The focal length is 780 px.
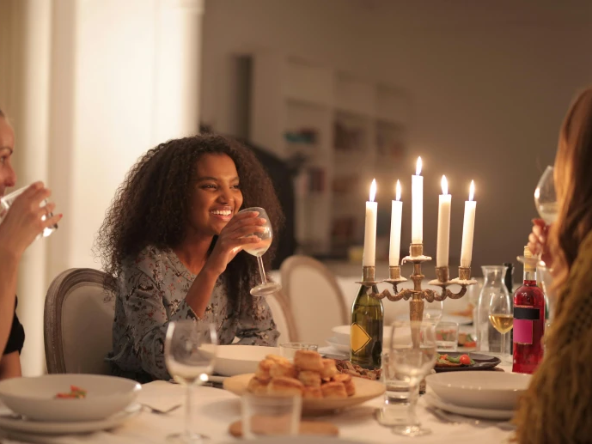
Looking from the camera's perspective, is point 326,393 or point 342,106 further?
point 342,106

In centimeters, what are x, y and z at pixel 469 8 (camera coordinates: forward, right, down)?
(932, 207, -255)

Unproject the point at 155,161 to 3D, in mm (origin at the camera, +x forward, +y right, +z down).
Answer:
(2211, -399, -174)

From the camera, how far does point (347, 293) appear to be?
4712 millimetres

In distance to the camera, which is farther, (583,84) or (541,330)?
(583,84)

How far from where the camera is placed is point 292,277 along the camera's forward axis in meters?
3.11

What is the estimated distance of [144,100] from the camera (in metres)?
4.60

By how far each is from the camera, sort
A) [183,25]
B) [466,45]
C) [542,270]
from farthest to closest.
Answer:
[466,45] → [183,25] → [542,270]

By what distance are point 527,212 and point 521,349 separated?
7.94 meters

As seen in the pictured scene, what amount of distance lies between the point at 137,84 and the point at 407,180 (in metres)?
5.29

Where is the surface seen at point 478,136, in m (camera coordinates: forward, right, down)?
(9.36, 2.18, -1.03)

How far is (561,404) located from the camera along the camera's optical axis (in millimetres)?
1058

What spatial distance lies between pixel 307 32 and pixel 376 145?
1.69 meters

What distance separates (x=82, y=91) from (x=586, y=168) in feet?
11.7

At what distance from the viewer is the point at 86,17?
4289mm

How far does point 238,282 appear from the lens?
2224mm

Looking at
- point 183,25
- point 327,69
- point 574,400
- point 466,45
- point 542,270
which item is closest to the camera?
point 574,400

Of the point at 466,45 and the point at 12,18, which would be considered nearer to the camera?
the point at 12,18

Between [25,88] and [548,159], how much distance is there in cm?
662

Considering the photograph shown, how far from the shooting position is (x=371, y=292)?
5.68ft

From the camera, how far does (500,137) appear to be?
9.33 metres

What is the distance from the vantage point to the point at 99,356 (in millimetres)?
1957

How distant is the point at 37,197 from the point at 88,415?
0.49 m
